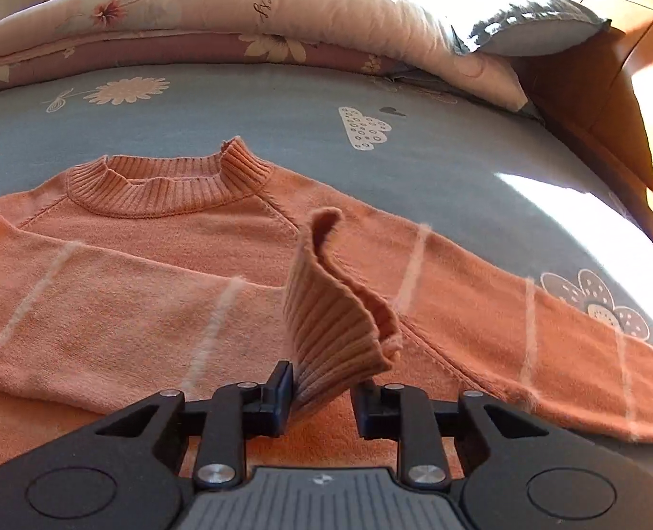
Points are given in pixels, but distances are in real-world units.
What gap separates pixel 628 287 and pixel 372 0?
0.67 meters

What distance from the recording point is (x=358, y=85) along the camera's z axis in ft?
2.00

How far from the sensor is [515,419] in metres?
0.07

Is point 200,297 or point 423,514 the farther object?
point 200,297

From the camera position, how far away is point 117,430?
0.07m

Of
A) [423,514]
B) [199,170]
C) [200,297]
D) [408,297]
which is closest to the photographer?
[423,514]

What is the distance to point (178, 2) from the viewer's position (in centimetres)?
50.6

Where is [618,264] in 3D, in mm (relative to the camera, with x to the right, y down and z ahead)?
(381, -9, 350)

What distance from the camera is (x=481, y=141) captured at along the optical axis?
510mm

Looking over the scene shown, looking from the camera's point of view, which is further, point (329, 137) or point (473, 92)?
point (473, 92)

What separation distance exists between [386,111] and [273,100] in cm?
17.1

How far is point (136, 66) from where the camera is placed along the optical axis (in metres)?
0.58

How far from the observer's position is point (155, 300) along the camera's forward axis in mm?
202

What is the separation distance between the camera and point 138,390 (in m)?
0.16

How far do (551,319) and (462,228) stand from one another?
119mm

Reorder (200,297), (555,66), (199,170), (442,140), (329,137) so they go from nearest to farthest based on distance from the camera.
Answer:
(200,297) → (199,170) → (329,137) → (442,140) → (555,66)

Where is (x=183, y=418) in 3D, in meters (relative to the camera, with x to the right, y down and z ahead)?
(-0.037, 0.040, 0.082)

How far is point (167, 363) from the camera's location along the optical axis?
175 mm

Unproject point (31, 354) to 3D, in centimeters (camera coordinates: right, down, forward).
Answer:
(-18.0, 5.1, 15.7)

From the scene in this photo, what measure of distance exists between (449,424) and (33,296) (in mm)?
256

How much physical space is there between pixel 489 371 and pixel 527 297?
0.10 m

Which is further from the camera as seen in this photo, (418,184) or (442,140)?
(442,140)

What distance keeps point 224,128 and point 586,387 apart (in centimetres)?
44.6
